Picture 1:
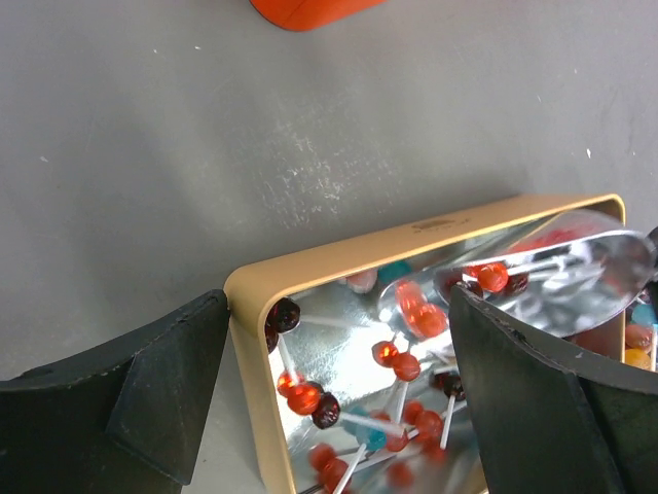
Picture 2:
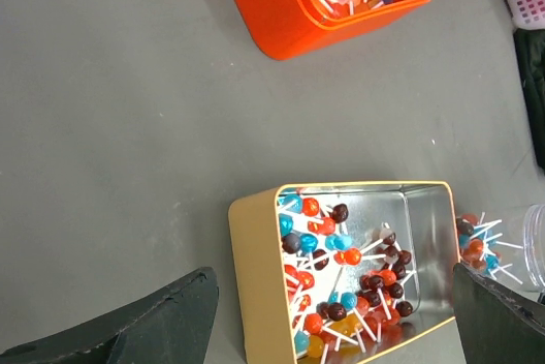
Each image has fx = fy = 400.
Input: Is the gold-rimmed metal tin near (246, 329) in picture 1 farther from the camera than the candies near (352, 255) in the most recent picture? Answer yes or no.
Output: No.
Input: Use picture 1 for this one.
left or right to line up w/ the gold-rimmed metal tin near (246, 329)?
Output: Left.
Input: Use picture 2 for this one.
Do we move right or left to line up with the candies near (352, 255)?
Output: Right.
